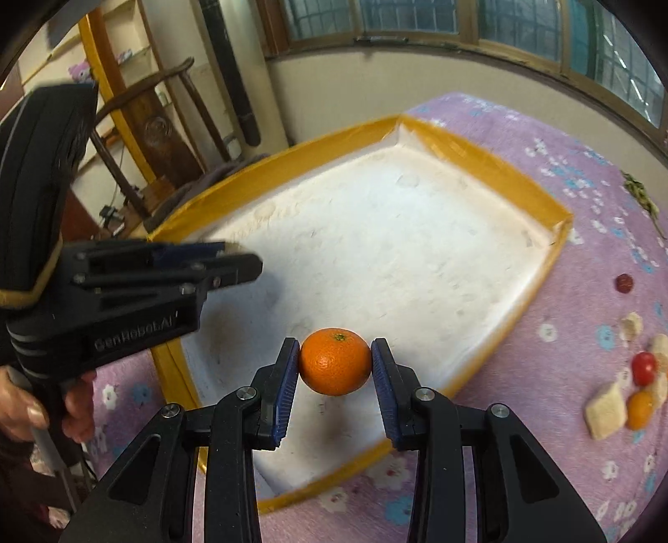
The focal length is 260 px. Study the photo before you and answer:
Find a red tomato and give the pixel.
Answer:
(644,368)

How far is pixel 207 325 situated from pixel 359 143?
0.771 feet

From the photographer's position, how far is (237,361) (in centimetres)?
15.5

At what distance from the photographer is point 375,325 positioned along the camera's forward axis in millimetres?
159

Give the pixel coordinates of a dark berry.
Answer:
(624, 283)

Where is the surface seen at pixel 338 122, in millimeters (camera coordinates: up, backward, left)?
(1035, -1480, -41)

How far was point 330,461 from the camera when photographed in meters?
0.115

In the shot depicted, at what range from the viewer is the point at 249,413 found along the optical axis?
0.072 metres

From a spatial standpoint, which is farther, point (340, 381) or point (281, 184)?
point (281, 184)

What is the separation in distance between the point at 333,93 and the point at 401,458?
173.0 cm

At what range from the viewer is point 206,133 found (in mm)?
1434

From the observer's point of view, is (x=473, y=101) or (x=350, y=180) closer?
(x=350, y=180)

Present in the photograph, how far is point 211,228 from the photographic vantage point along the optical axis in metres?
0.223

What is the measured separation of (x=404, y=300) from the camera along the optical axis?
0.546 ft

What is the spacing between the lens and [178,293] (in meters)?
0.086

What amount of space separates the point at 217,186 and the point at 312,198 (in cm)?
9.0

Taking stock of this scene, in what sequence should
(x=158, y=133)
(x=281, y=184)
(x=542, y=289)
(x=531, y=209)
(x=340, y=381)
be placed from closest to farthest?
1. (x=340, y=381)
2. (x=542, y=289)
3. (x=531, y=209)
4. (x=281, y=184)
5. (x=158, y=133)

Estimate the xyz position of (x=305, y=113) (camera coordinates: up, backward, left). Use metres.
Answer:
(1.188, -1.571, 0.194)

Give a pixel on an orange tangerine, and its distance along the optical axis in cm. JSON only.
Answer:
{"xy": [335, 361], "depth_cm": 10.4}

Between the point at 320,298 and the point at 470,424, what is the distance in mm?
128
